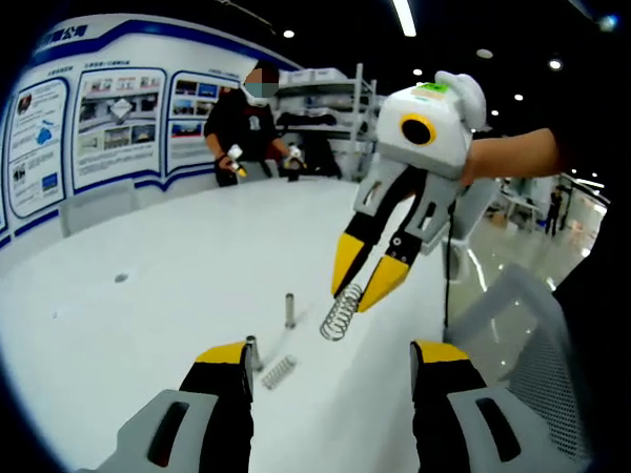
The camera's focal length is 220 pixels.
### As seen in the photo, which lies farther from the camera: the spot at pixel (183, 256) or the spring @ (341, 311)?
the spot at pixel (183, 256)

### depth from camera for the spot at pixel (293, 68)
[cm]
290.7 cm

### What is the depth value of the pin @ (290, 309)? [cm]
30.0 cm

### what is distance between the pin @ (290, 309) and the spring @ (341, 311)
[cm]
16.0 cm

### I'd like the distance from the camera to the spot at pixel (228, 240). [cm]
57.7 cm

